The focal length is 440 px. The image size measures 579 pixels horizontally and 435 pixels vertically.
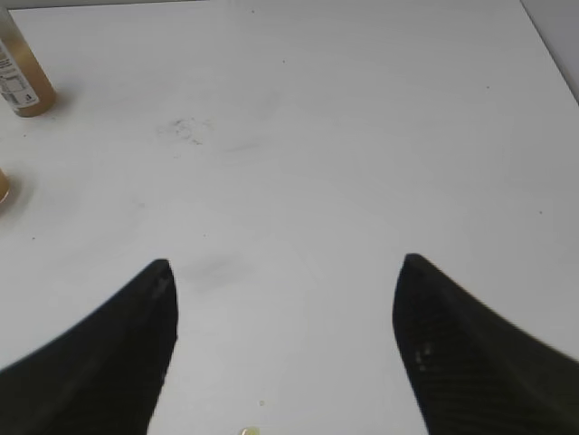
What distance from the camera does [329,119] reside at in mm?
486

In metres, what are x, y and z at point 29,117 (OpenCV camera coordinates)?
(-0.299, -0.095, 0.511)

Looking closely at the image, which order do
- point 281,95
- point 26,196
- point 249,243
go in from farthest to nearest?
point 281,95 → point 26,196 → point 249,243

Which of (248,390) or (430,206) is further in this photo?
(430,206)

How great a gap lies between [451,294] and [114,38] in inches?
24.29

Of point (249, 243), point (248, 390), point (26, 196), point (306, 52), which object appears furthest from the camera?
point (306, 52)

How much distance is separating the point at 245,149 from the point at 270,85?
0.105m

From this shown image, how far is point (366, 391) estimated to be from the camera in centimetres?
31.5

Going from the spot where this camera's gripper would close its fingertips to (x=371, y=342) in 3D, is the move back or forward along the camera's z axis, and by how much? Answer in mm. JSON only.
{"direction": "forward", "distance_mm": 215}

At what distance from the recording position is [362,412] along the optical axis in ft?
1.007

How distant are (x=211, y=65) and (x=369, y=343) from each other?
0.385 m

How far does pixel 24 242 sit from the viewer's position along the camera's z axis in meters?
0.408

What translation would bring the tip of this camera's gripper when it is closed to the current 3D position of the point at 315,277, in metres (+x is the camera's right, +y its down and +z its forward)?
(0.021, 0.039, 0.249)

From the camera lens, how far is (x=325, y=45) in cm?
56.5

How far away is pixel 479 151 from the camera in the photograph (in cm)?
44.5

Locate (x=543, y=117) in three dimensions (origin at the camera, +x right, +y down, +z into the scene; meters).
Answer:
(0.263, -0.087, 0.468)

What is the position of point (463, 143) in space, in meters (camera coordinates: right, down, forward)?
(0.175, -0.058, 0.453)

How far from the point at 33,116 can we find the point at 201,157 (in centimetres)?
21.4

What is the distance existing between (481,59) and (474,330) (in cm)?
52.4

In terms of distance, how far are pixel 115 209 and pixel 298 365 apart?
0.228m

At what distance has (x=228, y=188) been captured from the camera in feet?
1.423

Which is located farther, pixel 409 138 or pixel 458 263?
pixel 409 138

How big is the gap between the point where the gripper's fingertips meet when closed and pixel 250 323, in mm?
241

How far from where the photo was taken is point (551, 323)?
339 mm

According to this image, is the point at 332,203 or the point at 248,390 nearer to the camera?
the point at 248,390

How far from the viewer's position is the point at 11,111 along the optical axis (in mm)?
519

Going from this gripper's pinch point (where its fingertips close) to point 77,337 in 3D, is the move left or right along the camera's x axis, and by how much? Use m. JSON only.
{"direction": "left", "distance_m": 0.037}
